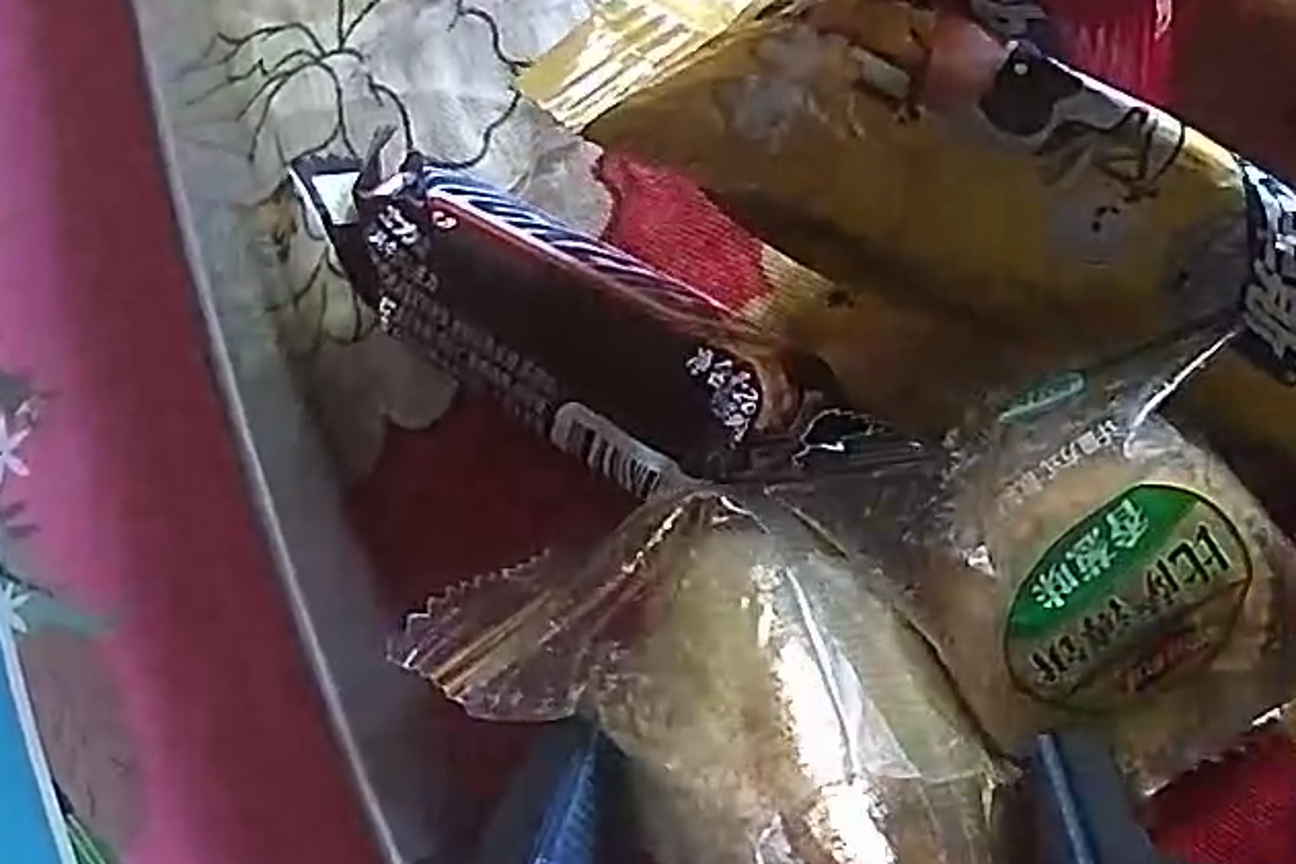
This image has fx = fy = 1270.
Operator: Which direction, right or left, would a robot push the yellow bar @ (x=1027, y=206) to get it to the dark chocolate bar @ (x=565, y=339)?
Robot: left
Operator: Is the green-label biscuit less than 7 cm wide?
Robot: Yes.
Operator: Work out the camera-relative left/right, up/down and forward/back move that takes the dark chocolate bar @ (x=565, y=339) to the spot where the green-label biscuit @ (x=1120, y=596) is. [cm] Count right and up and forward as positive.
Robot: 5.2, -2.3, -2.2
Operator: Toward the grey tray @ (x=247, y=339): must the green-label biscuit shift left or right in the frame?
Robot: left
